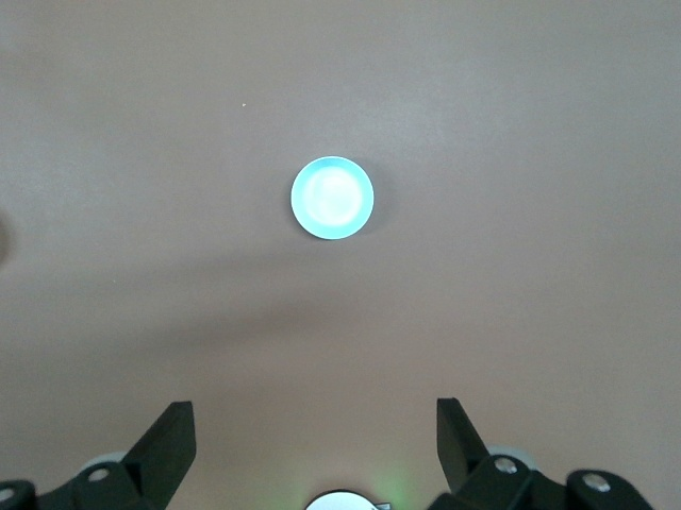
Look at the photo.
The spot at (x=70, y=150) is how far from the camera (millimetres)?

The camera is 622 millimetres from the spot at (x=70, y=150).

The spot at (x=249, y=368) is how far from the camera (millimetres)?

The camera is 693 millimetres from the spot at (x=249, y=368).

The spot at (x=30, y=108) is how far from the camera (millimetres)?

The camera is 610 millimetres from the spot at (x=30, y=108).

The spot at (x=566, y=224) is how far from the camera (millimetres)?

The camera is 652 millimetres from the spot at (x=566, y=224).

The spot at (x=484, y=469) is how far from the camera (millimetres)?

The camera is 104 millimetres from the spot at (x=484, y=469).

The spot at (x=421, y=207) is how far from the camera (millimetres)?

The camera is 645 millimetres from the spot at (x=421, y=207).

